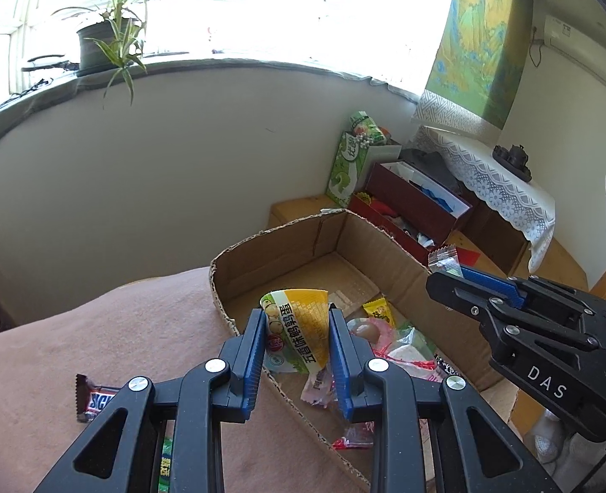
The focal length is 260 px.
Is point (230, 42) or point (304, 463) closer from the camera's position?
point (304, 463)

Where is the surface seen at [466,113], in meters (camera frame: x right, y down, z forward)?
(0.865, -0.703, 1.038)

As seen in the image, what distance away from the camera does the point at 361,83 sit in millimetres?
663

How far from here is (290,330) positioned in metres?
0.103

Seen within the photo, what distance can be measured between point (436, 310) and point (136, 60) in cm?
49.1

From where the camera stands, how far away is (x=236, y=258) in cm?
21.0

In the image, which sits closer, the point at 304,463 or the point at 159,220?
the point at 304,463

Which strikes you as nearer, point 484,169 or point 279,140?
point 279,140

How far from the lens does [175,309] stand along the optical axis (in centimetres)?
21.4

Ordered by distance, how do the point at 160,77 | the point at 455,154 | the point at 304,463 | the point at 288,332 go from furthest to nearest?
1. the point at 455,154
2. the point at 160,77
3. the point at 304,463
4. the point at 288,332

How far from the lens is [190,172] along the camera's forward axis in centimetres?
56.5

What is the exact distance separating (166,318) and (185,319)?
0.062ft

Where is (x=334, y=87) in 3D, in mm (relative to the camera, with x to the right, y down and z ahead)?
(90, -446, 629)

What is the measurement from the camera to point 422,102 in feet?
2.657

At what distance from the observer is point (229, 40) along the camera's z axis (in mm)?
929

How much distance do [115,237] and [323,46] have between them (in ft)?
4.860

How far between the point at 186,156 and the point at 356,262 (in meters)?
0.470

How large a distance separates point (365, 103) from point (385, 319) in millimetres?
730

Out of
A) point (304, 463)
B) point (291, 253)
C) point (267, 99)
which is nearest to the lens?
point (304, 463)

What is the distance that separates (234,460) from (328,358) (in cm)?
12.1

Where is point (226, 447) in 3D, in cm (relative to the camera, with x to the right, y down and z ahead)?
(-5.4, 14.5, 14.0)

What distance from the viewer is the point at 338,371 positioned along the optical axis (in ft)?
0.271

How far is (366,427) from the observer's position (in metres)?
0.122
